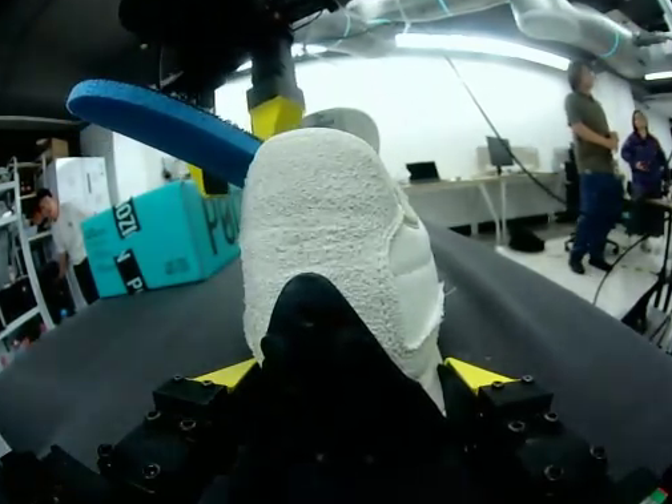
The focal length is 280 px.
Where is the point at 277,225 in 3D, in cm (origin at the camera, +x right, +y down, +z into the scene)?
(-1.8, -0.8, 8.3)

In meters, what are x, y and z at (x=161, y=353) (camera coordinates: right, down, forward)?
(-0.153, 0.085, 0.199)

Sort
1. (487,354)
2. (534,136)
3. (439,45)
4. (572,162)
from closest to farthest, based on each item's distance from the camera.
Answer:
(487,354) < (572,162) < (439,45) < (534,136)

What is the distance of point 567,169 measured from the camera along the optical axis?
7.127 feet

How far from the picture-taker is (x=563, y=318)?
14.2 cm

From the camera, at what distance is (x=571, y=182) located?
2.155 m

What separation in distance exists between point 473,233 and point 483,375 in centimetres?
365.3

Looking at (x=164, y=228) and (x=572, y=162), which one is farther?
(x=572, y=162)

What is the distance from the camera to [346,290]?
77 mm

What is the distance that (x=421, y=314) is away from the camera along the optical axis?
3.32 inches

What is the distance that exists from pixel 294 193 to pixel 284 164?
1.0 cm

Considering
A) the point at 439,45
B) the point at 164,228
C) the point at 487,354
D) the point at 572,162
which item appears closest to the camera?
the point at 487,354

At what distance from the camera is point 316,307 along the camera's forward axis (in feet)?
0.247

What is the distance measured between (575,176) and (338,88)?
2.865 meters

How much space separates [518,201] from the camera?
3119 millimetres

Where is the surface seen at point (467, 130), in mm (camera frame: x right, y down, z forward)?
(1593, -1511, 2960)

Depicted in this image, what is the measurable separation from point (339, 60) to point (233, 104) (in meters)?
1.382

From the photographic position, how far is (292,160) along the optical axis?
0.270 ft

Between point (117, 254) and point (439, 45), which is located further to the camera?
point (439, 45)

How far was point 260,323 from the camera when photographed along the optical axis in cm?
8.2

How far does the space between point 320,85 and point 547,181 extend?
10.481 ft

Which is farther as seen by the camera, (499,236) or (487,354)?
(499,236)

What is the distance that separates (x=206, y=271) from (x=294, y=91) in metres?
0.341
